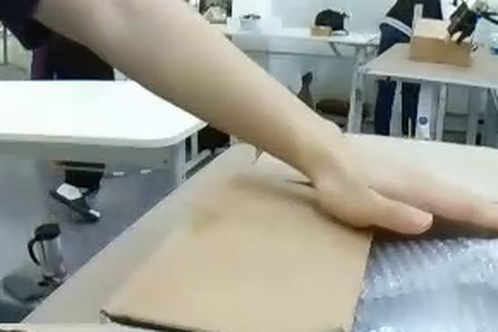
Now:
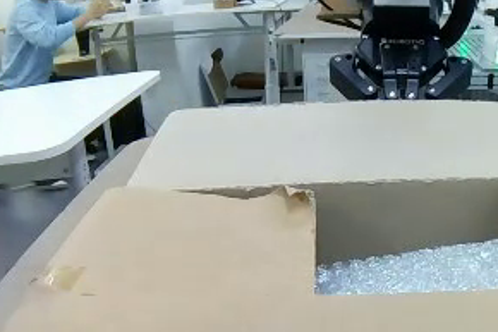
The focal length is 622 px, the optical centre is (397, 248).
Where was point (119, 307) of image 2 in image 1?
[242, 234]
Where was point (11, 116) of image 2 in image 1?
[117, 103]
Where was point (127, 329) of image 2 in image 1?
[247, 245]
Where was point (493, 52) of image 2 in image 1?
out of view
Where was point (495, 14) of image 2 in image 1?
out of view
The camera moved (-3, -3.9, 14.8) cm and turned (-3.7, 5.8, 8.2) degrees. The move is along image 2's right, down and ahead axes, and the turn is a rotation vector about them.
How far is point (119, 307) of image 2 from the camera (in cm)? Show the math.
In image 1: (242, 234)
Lens distortion: too large to triangulate
Depth ~ 22.5 cm
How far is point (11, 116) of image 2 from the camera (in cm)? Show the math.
In image 1: (117, 103)
Lens distortion: too large to triangulate
Depth ~ 100.4 cm
